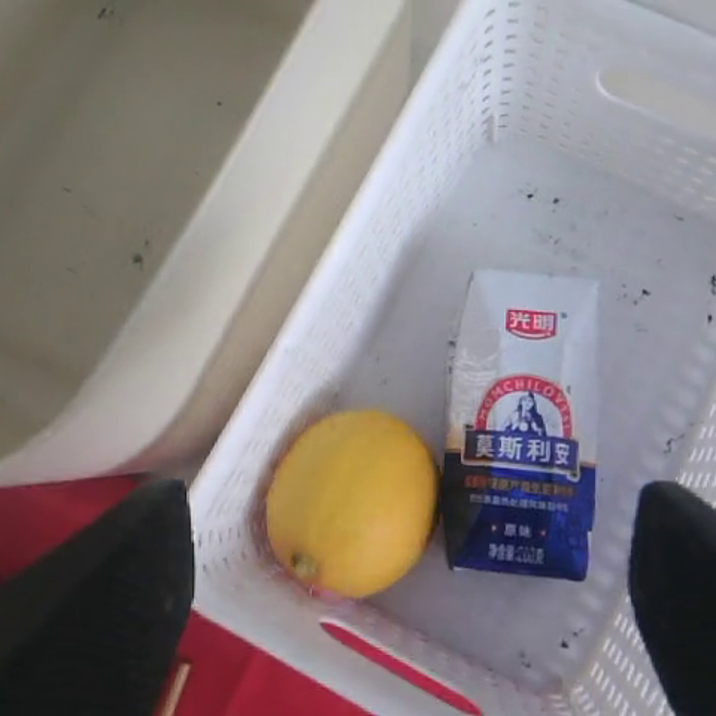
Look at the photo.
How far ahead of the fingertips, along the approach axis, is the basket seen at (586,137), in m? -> ~0.194 metres
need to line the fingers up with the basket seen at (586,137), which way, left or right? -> right
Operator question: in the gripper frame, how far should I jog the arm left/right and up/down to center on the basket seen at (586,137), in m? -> 0.069 metres to the right, 0.043 metres up
